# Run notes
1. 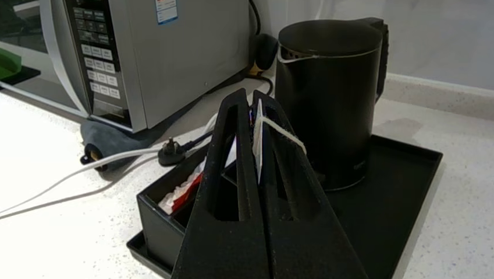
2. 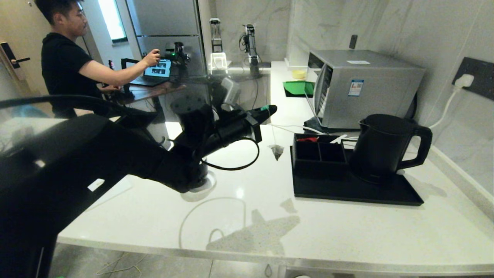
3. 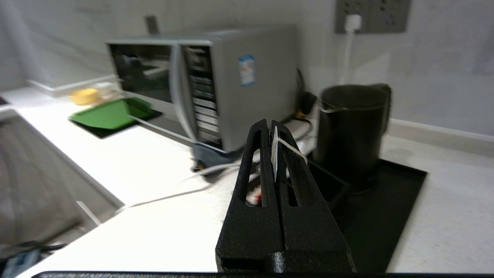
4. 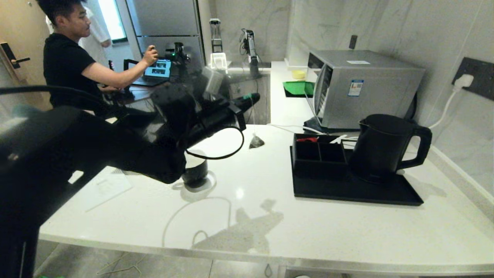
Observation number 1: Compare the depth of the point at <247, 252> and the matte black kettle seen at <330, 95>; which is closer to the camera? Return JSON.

{"result": "point at <247, 252>"}

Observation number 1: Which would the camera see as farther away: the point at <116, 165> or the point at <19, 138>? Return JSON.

{"result": "point at <19, 138>"}

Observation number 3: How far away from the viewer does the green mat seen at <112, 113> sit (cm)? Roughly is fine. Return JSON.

{"result_cm": 95}

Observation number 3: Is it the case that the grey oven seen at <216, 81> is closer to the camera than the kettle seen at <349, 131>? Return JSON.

{"result": false}

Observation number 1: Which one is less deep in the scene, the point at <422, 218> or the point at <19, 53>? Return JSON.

{"result": "point at <422, 218>"}

